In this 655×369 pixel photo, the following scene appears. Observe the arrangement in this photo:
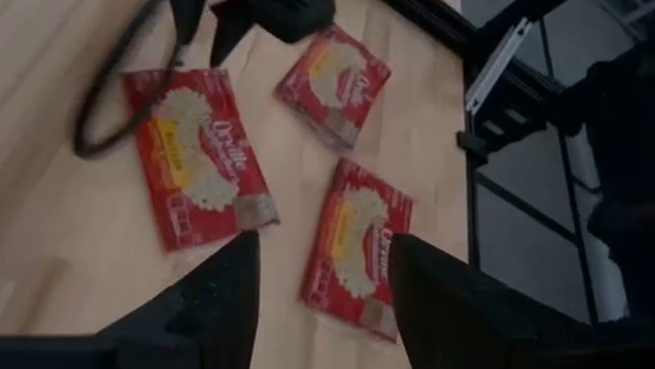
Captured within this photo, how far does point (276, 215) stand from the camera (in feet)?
1.338

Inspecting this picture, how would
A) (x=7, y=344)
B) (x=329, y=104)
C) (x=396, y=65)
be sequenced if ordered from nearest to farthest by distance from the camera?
(x=7, y=344)
(x=329, y=104)
(x=396, y=65)

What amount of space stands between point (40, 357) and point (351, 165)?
1.465 ft

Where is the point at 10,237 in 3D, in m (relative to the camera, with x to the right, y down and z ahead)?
(-0.210, 0.035, 0.279)

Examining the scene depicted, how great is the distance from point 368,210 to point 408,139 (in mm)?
153

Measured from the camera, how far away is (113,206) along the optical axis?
328 millimetres

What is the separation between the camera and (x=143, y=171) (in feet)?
1.158

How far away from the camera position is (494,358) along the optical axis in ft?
0.212

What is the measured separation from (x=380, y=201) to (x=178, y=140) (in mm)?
218

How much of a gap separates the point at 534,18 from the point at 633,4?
517.4cm

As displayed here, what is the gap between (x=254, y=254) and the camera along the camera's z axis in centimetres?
9.3

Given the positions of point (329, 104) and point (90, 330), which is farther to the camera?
point (329, 104)

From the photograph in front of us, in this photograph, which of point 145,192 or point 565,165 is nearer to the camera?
point 145,192

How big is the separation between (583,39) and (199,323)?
4.656 m

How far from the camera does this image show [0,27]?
12.81 inches

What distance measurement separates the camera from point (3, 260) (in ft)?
0.893

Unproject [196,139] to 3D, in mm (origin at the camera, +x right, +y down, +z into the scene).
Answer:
(-115, -40, 386)

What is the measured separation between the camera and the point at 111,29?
0.384m

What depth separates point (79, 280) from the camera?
0.295 meters

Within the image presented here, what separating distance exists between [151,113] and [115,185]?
7.4 cm

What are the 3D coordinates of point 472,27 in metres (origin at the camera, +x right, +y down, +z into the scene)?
(0.238, -0.261, 0.759)

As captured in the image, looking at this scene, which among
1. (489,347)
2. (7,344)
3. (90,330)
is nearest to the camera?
(7,344)

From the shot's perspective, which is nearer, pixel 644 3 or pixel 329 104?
pixel 329 104
